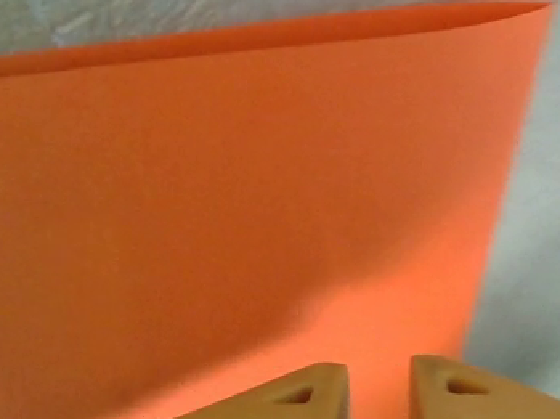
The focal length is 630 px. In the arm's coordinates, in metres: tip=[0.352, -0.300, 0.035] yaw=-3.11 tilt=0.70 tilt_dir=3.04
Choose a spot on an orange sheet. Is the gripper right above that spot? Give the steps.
Orange sheet: pixel (116, 233)
Going straight down, the gripper lands at: (311, 322)
Error right in the picture: about -0.026 m
Error up in the picture: about 0.032 m
Picture right, in the arm's axes = (cos(yaw), sin(yaw)) = (cos(-3.11), sin(-3.11)) = (-1.000, -0.032)
Picture up, in the arm's axes = (-sin(yaw), cos(yaw)) = (0.032, -1.000)
Move = error right * picture right + error up * picture up = -0.026 * (-1.000, -0.032) + 0.032 * (0.032, -1.000) = (0.027, -0.031) m
Goal = tip + move = (0.352, -0.300) + (0.027, -0.031) = (0.379, -0.331) m
Length of the move = sqrt(0.027^2 + (-0.031)^2) = 0.041 m
Lined up (within 0.02 m)? 0.041 >= 0.02, so no
